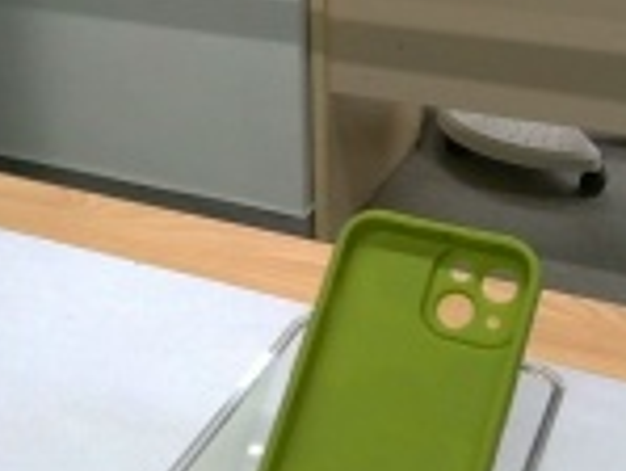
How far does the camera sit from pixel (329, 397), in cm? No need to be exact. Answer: Roughly 32 cm.
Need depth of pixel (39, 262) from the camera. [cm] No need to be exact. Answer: Roughly 52 cm.
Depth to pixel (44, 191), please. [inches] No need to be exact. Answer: Roughly 26 in.
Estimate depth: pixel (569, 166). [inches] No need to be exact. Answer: Roughly 76 in.
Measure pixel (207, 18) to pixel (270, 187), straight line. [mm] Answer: Roughly 335 mm.
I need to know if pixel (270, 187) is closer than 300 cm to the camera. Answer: Yes.
